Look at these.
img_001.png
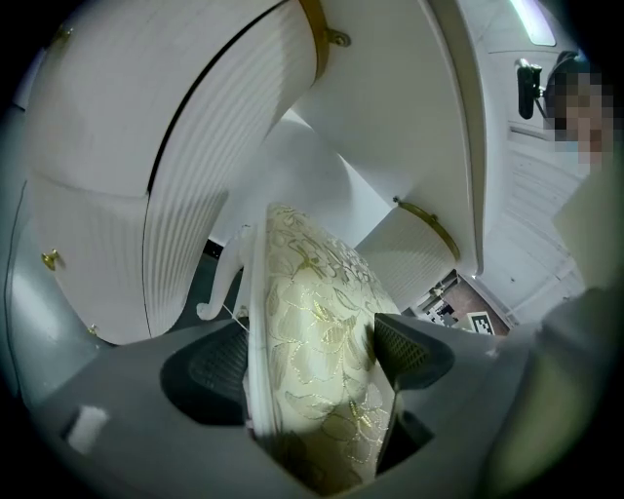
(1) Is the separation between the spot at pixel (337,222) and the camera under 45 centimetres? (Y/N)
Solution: N
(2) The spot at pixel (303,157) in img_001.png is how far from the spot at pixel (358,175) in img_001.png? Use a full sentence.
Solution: The distance from the spot at pixel (358,175) in img_001.png to the spot at pixel (303,157) in img_001.png is 21.1 centimetres.
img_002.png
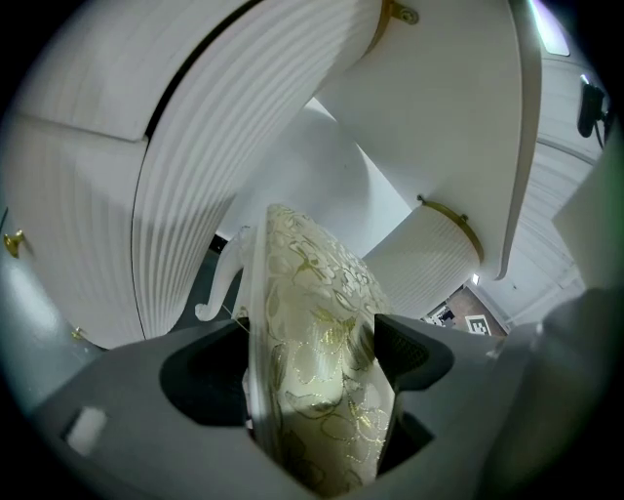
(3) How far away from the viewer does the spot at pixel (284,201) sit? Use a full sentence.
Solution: The distance between the lens and the spot at pixel (284,201) is 52.4 centimetres.
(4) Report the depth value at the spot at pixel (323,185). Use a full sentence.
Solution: As far as I can tell, the spot at pixel (323,185) is 51.4 centimetres from the camera.
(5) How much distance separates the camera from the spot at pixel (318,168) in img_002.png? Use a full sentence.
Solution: From where the picture was taken, the spot at pixel (318,168) in img_002.png is about 47.6 centimetres away.
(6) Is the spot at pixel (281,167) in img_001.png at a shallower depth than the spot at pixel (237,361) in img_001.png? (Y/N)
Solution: N
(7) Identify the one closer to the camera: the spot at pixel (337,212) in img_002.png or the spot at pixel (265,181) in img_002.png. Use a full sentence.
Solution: Looking at the spot at pixel (337,212) in img_002.png and the spot at pixel (265,181) in img_002.png, the camera sits closer to the spot at pixel (265,181) in img_002.png.
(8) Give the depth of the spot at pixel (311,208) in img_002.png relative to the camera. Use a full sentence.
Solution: The spot at pixel (311,208) in img_002.png is at a depth of 55.0 centimetres.
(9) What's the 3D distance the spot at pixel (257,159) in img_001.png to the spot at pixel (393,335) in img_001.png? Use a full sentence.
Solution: The real-world distance between the spot at pixel (257,159) in img_001.png and the spot at pixel (393,335) in img_001.png is approximately 55.5 centimetres.
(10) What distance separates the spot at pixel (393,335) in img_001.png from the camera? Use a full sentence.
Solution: The distance between the lens and the spot at pixel (393,335) in img_001.png is 6.8 centimetres.
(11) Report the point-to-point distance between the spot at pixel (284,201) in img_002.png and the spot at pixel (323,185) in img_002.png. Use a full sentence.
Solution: The straight-line distance between the spot at pixel (284,201) in img_002.png and the spot at pixel (323,185) in img_002.png is 15.4 centimetres.
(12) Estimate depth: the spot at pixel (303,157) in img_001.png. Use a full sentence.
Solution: The spot at pixel (303,157) in img_001.png has a depth from the camera of 45.4 centimetres.
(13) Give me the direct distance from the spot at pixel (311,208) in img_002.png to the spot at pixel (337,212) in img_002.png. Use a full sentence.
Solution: The spot at pixel (311,208) in img_002.png and the spot at pixel (337,212) in img_002.png are 10.7 centimetres apart.
